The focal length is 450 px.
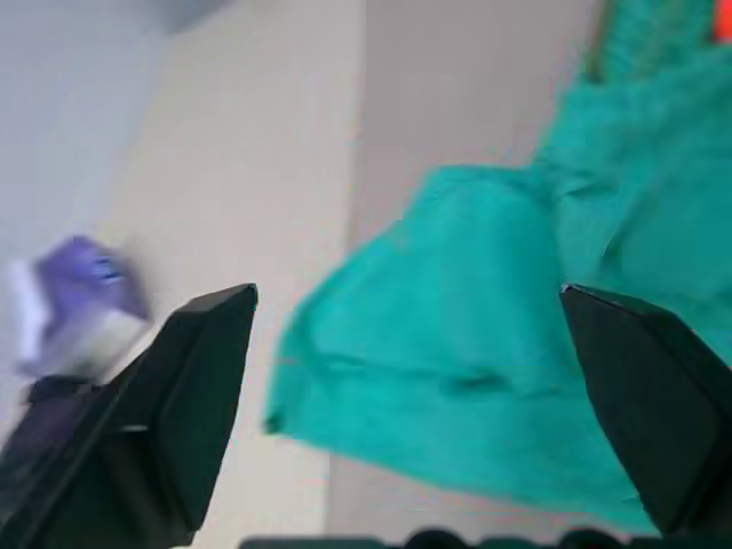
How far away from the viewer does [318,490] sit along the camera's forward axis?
0.244 m

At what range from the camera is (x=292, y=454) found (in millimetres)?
262

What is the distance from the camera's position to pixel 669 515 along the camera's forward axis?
0.227 feet

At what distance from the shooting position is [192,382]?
6.9cm

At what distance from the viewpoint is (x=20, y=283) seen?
0.389 meters

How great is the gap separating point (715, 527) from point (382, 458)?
181 mm

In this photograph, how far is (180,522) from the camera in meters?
0.071

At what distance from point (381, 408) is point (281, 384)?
6.9 cm

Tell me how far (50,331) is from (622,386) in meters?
0.427

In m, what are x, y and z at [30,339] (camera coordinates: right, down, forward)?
(-0.274, 0.056, 0.371)

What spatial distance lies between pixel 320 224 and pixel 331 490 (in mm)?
175

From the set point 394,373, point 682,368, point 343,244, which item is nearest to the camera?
point 682,368

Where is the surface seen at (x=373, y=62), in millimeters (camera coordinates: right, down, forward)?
(11, -186, 396)

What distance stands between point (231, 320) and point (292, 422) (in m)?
0.192

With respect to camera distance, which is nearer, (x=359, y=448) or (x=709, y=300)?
(x=709, y=300)

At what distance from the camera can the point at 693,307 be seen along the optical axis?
0.190m

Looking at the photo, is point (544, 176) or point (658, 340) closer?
point (658, 340)

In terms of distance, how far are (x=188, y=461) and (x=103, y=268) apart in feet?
1.386

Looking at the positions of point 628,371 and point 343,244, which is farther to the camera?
point 343,244

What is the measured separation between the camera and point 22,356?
0.375 m

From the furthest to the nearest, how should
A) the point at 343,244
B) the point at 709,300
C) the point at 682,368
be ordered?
the point at 343,244 → the point at 709,300 → the point at 682,368

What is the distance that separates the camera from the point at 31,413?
34.4 cm

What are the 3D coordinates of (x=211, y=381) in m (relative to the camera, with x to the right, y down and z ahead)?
(-0.025, 0.018, 0.076)
